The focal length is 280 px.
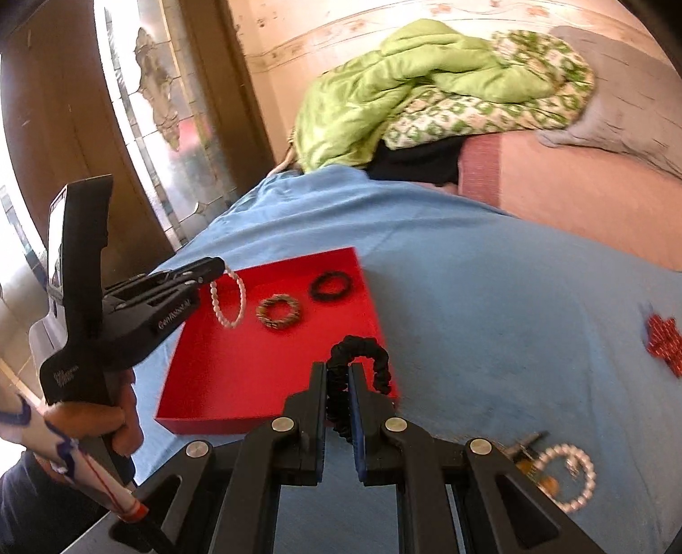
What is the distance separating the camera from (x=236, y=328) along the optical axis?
1.112 feet

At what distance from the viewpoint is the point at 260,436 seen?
0.226 ft

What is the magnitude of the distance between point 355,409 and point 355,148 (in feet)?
2.249

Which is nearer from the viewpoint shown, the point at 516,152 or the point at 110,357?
the point at 110,357

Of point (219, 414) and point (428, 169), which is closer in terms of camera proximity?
point (219, 414)

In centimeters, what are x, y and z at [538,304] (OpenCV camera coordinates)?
(25.2, 2.9, 28.5)

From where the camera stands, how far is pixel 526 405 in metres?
0.193

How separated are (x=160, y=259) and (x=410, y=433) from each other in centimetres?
106.0

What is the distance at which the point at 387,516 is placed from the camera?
0.479ft

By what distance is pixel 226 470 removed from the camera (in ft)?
0.195

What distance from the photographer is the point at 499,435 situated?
180 millimetres

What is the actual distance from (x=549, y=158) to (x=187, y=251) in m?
0.799

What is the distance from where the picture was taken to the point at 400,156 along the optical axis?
0.636 m

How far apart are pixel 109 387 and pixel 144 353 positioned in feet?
0.127

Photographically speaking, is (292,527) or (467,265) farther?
(467,265)

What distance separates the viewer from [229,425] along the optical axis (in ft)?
0.684

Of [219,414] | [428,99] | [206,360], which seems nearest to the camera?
[219,414]

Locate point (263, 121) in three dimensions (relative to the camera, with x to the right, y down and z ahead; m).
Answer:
(-0.339, -0.700, 1.056)

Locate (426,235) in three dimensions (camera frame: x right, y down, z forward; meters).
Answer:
(0.146, -0.072, 0.454)

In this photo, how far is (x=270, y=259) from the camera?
458 mm

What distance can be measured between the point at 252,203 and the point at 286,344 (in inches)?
21.33

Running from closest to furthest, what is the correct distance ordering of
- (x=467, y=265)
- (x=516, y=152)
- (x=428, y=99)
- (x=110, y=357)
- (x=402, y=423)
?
(x=402, y=423), (x=110, y=357), (x=467, y=265), (x=516, y=152), (x=428, y=99)

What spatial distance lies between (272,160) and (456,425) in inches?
49.36
